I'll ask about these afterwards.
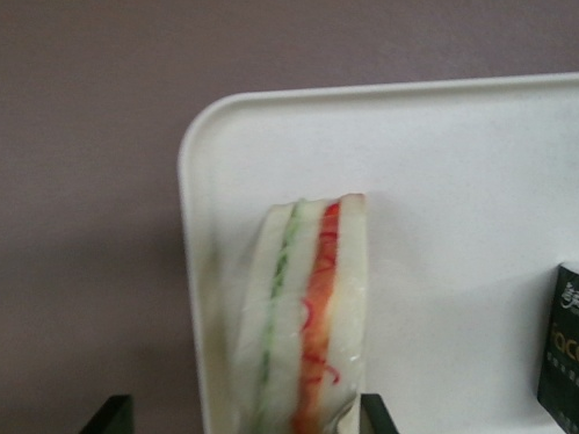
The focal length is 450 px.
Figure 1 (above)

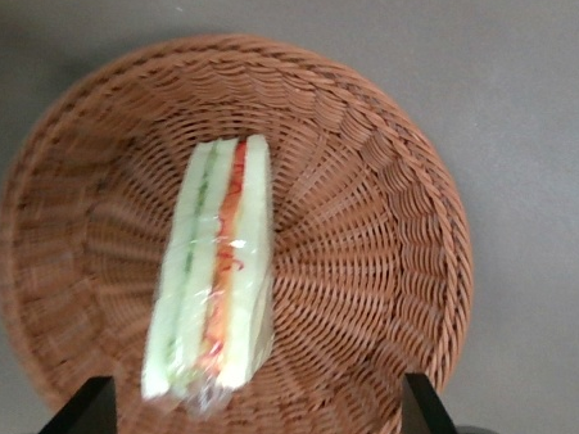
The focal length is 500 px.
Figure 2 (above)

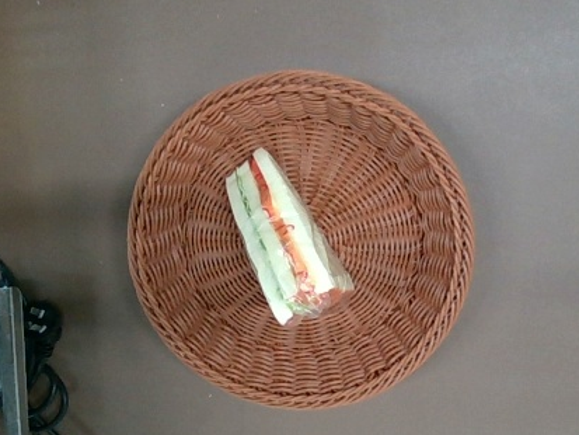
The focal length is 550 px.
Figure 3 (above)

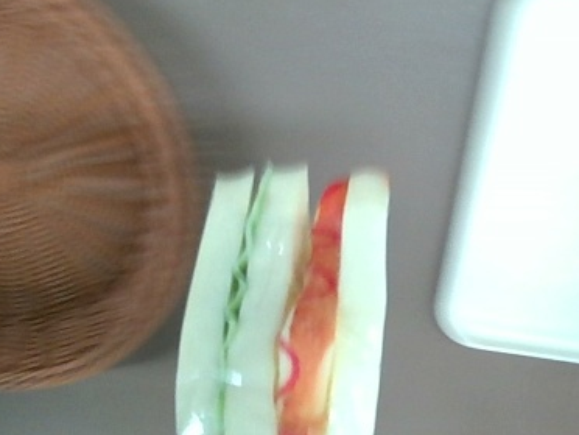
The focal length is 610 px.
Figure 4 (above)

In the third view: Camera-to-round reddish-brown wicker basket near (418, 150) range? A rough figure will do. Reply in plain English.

In camera coordinates, the round reddish-brown wicker basket near (418, 150) has a depth of 17 in.

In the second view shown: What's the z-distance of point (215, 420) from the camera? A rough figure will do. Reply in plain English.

In camera coordinates, point (215, 420) has a depth of 14 in.

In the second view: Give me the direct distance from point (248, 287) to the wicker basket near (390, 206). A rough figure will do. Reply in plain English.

The distance separating point (248, 287) and the wicker basket near (390, 206) is roughly 5 in.

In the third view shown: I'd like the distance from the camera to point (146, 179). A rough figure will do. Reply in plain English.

From the lens, point (146, 179) is about 18 in away.

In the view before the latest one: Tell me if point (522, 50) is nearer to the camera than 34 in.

yes

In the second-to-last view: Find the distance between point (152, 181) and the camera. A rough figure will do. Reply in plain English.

The camera is separated from point (152, 181) by 18 in.

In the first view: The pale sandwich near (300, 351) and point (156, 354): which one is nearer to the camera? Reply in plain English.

Comparing how far the pale sandwich near (300, 351) and point (156, 354) are from the camera, the nearer is the pale sandwich near (300, 351).

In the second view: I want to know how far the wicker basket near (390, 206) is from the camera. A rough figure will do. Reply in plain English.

The wicker basket near (390, 206) is at a depth of 13 in.

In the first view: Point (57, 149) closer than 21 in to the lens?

yes

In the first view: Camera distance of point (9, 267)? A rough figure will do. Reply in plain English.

From where the picture was taken, point (9, 267) is about 9 in away.

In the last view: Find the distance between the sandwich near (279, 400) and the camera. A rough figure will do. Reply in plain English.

The sandwich near (279, 400) sits 4 in from the camera.

